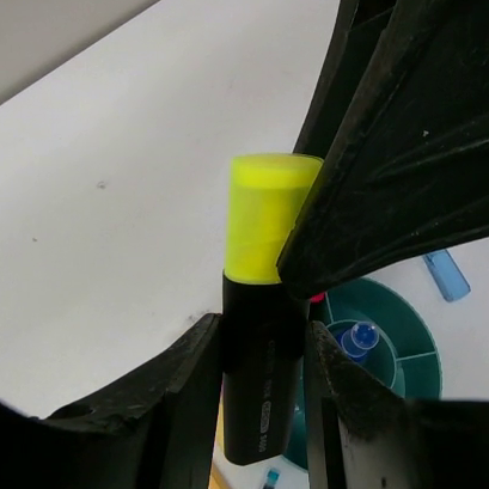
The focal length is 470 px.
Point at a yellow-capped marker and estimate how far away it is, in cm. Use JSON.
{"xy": [261, 218], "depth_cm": 12.2}
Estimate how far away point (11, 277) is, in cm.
42.8
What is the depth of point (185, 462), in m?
0.087
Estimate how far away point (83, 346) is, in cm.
41.5
